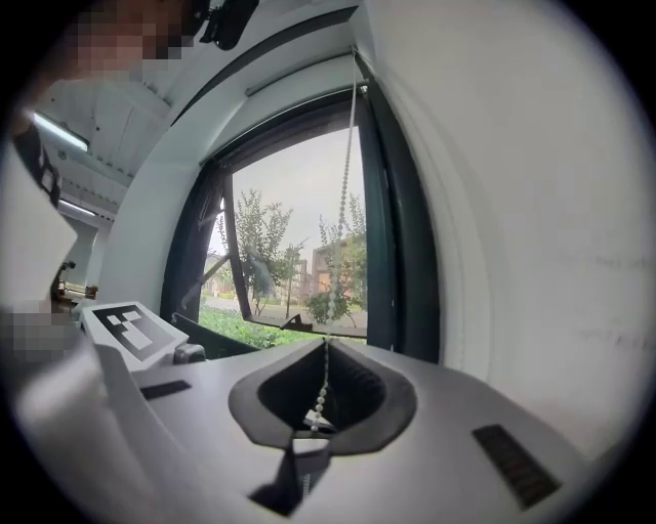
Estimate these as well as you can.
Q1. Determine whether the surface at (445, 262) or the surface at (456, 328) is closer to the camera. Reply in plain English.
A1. the surface at (456, 328)

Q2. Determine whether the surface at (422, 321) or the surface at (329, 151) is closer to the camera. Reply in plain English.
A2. the surface at (422, 321)

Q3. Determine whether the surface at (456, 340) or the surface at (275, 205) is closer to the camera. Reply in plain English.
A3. the surface at (456, 340)

